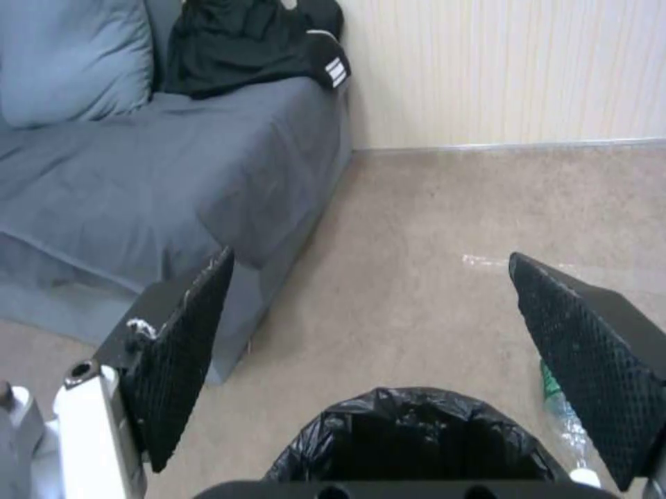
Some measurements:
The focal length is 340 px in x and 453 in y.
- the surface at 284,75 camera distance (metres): 0.833
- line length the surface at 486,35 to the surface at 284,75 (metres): 0.528
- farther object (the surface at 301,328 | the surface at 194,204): surface at 301,328
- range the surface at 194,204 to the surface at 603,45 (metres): 0.951
